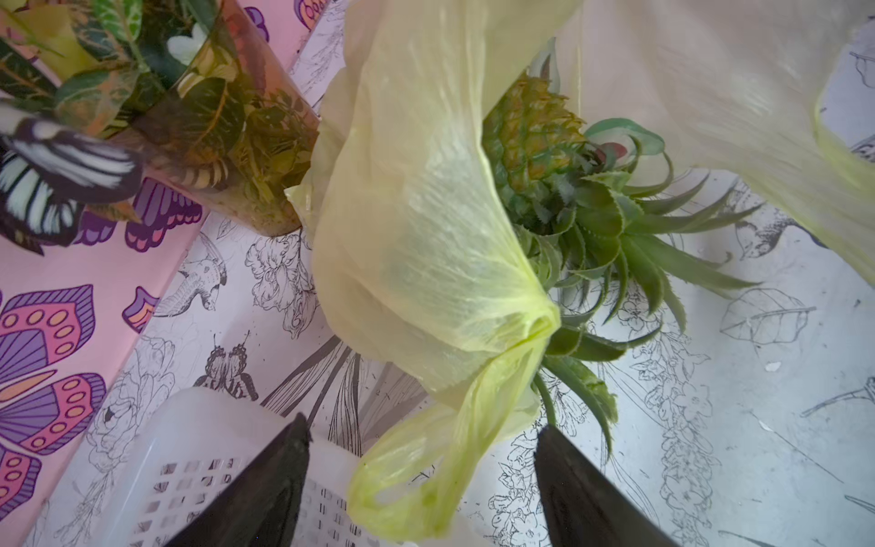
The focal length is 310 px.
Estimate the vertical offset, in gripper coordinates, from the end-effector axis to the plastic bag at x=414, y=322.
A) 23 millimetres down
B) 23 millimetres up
B
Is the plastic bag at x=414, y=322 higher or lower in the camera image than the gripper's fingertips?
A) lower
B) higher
B
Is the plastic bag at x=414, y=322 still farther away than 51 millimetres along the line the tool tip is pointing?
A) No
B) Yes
A
